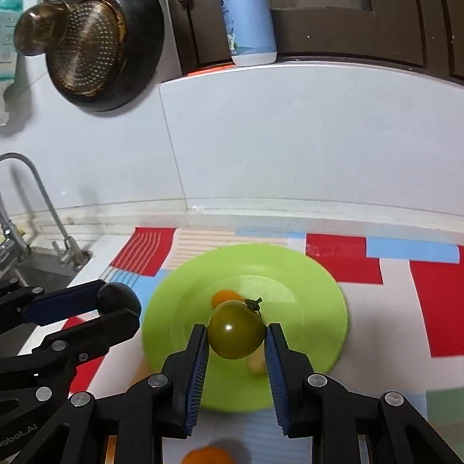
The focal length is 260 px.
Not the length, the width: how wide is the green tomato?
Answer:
1.0 inches
